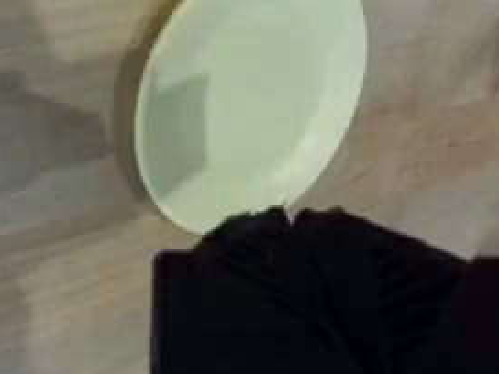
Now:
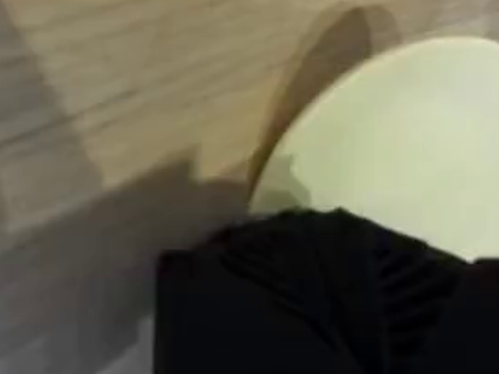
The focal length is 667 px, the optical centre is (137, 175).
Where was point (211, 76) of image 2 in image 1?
out of view
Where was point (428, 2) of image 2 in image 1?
out of view
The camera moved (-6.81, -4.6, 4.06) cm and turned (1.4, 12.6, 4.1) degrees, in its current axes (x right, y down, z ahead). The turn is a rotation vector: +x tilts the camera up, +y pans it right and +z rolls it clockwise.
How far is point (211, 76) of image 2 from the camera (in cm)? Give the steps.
In image 1: out of view, so can't triangulate
Depth: about 16.1 cm
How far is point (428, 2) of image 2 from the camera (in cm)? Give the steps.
In image 1: out of view, so can't triangulate
Depth: about 24.6 cm
